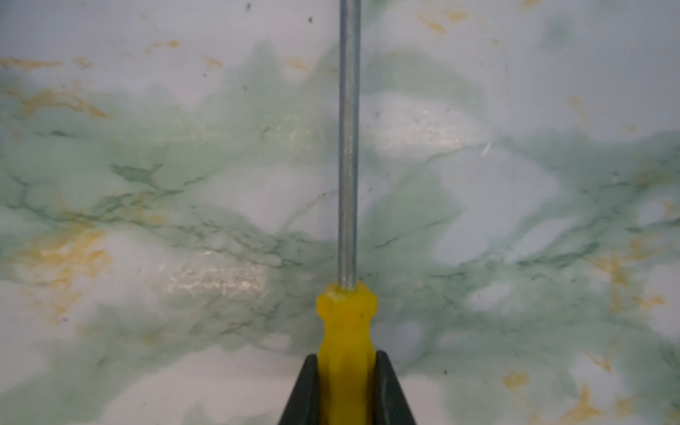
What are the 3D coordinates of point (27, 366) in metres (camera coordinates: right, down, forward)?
(-0.115, 0.053, 0.103)

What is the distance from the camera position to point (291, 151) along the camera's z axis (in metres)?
0.09

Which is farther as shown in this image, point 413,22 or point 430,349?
point 430,349

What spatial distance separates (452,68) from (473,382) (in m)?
0.11

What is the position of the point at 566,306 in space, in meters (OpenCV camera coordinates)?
(0.083, 0.032, 0.108)

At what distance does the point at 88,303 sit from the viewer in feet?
0.32

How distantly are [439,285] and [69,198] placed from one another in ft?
0.41

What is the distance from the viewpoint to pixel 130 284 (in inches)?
3.83

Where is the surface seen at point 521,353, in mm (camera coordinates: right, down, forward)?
(69, 50, 112)

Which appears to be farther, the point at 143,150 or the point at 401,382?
the point at 401,382

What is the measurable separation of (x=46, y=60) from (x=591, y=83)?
160 mm

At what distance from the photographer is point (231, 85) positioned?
83mm

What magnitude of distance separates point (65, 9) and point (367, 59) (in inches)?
3.34

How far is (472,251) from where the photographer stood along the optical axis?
3.95 inches

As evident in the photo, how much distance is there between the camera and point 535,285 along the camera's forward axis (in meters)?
0.10

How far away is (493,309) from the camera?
0.349 feet

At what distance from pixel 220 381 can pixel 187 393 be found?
0.01 m

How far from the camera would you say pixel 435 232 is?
9.8cm

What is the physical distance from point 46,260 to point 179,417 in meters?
0.07

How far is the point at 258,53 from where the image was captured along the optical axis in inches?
3.20

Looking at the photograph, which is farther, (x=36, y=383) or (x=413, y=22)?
(x=36, y=383)
